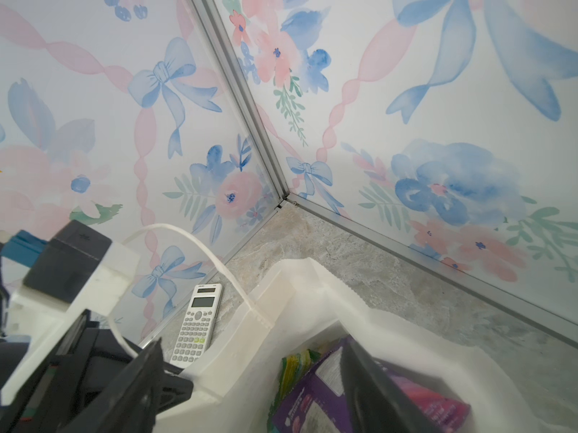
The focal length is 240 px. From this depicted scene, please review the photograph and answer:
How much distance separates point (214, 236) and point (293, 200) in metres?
0.239

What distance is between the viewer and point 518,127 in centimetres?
27.8

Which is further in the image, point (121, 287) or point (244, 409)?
point (244, 409)

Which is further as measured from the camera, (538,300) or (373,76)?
(538,300)

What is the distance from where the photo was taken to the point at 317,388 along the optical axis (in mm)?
277

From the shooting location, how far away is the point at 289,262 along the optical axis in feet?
0.693

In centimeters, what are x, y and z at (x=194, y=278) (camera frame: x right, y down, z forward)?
(-26.1, 15.8, 63.4)

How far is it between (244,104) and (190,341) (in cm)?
49.4

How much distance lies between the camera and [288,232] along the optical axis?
1.983ft

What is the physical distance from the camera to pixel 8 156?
307mm

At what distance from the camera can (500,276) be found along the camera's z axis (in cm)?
41.0

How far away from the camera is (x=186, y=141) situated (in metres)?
0.502

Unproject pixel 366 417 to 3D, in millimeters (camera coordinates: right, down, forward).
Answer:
(22, 56, 76)

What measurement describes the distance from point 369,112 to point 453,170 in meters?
0.131

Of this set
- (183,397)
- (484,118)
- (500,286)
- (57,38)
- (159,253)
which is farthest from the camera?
(159,253)

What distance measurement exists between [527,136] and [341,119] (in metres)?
0.220

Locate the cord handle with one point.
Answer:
[221, 268]

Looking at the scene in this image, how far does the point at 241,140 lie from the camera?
0.595m
